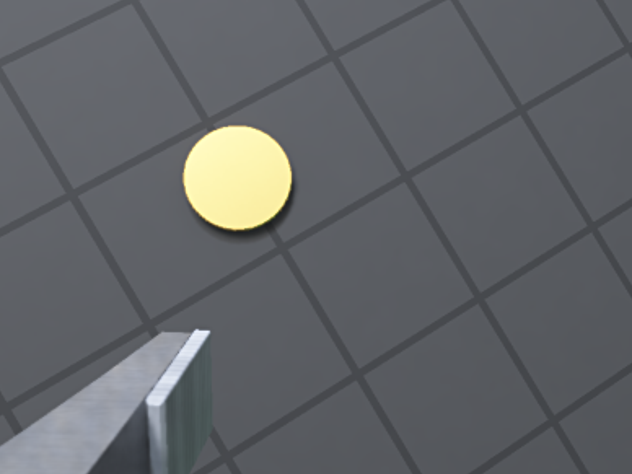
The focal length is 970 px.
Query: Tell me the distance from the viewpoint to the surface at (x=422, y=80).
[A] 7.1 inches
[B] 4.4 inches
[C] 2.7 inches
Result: A
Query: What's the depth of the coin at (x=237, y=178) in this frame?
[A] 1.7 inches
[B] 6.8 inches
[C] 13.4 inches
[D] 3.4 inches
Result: B
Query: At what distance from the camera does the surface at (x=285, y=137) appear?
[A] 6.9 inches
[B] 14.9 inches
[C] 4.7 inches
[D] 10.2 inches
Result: A
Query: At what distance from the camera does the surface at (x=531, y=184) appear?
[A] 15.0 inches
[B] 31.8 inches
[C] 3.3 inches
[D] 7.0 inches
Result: D
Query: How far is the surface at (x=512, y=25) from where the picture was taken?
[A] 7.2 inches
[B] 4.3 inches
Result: A
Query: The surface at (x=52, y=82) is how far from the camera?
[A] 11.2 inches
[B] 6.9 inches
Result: B
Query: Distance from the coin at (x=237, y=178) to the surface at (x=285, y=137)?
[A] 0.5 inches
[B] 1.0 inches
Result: A
